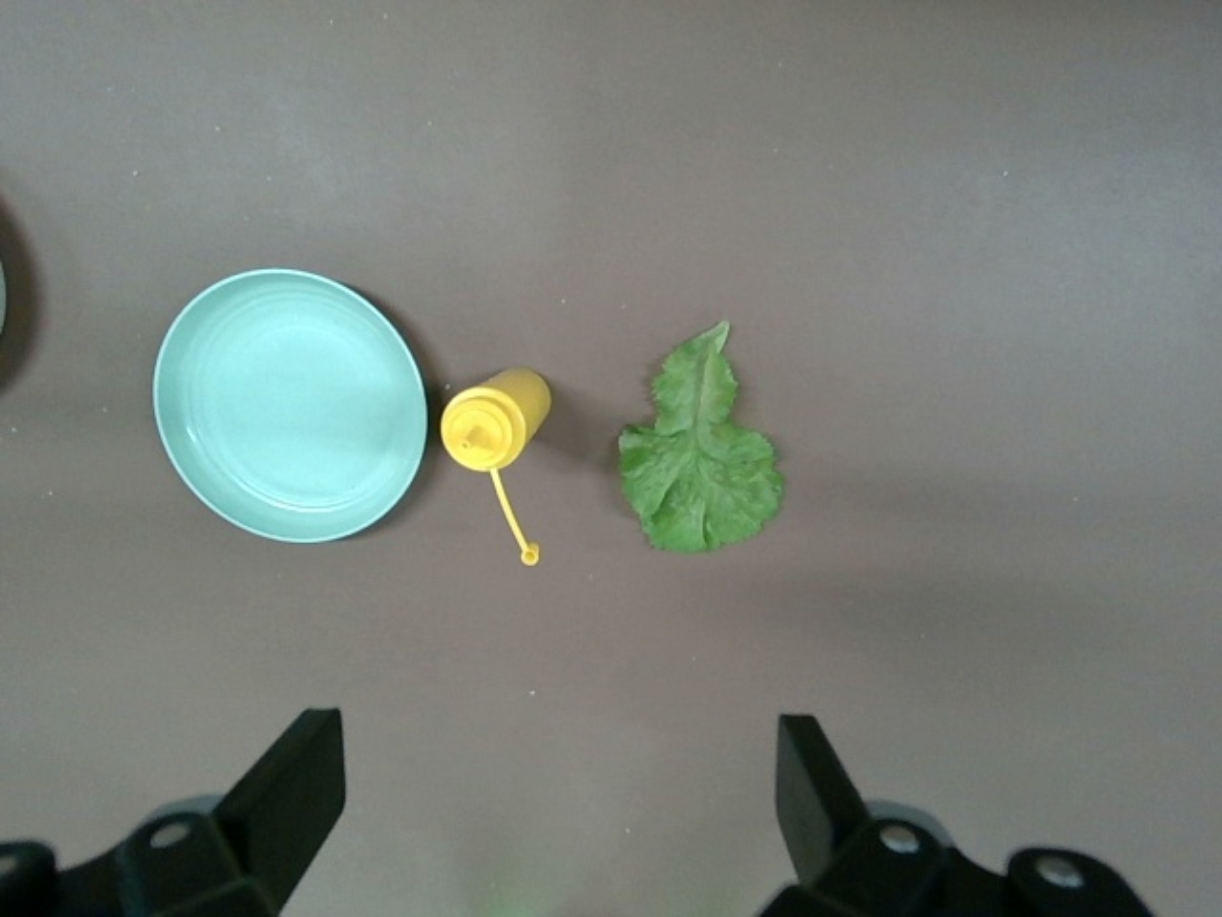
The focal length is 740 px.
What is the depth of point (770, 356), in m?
0.535
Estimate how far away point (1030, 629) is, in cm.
57.8
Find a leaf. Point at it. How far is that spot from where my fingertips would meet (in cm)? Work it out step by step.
Where the fingertips would meet: at (566, 730), depth ≈ 16.4 cm
Leaf: at (701, 451), depth ≈ 54.2 cm
Forward = object depth - fingertip depth = 54.2 - 16.4 = 37.8 cm
Right of the fingertips ≈ 7.4 cm
Down from the fingertips ≈ -6.7 cm
Straight-line distance = √(forward² + right² + down²) = √(37.8² + 7.4² + (-6.7)²) = 39.1 cm
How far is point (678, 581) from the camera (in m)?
0.577
